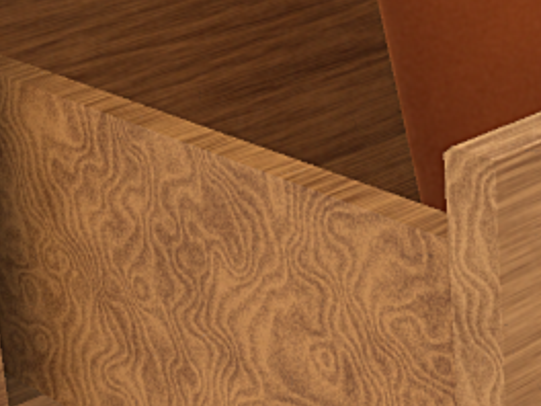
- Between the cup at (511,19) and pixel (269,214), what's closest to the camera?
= pixel (269,214)
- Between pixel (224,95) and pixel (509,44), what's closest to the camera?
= pixel (509,44)
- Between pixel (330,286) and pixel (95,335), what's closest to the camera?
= pixel (330,286)
